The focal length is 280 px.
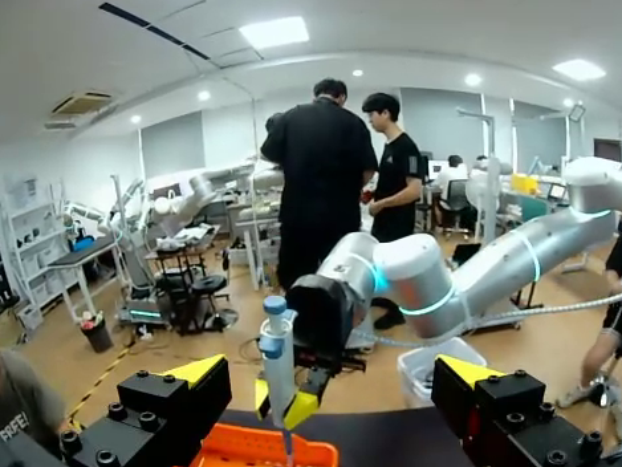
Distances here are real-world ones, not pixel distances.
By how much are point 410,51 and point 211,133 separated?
3.815 meters

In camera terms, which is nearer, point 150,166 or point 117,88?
point 117,88

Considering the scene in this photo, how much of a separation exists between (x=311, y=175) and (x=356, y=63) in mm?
2818

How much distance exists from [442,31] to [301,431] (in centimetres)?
330.9

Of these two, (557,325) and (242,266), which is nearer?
(557,325)

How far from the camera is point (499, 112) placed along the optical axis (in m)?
4.317

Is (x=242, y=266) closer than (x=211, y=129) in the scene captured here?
Yes

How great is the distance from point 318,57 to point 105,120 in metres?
3.304

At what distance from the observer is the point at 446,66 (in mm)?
3055

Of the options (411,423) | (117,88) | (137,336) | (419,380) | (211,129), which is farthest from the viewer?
(211,129)

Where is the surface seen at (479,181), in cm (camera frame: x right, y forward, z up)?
(158.3, 230.3, 52.9)

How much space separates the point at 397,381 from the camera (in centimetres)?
146.7

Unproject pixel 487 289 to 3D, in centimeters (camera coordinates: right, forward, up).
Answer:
(27.6, 37.4, -8.5)

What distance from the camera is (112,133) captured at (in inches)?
175.43

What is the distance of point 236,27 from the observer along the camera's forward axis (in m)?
2.017

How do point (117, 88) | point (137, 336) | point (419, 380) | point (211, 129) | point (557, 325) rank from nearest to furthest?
point (419, 380) < point (557, 325) < point (137, 336) < point (117, 88) < point (211, 129)

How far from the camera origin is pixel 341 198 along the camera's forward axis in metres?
1.291

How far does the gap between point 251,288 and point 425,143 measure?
3.860 m

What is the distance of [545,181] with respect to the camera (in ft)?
11.682

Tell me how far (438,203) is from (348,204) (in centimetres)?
350.9

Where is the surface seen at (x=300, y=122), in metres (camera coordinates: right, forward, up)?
(-0.054, 1.243, 0.517)

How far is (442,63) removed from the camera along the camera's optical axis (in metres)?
2.901

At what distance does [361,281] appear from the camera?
0.402 m
